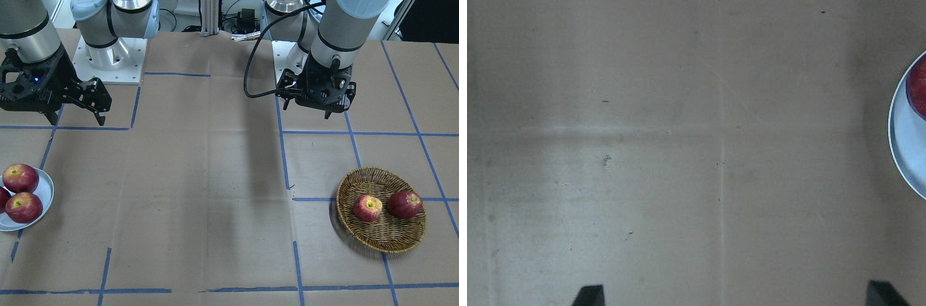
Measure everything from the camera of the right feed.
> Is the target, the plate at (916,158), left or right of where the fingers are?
right
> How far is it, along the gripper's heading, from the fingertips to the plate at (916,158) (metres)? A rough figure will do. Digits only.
0.27
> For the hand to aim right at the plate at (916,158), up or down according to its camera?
up
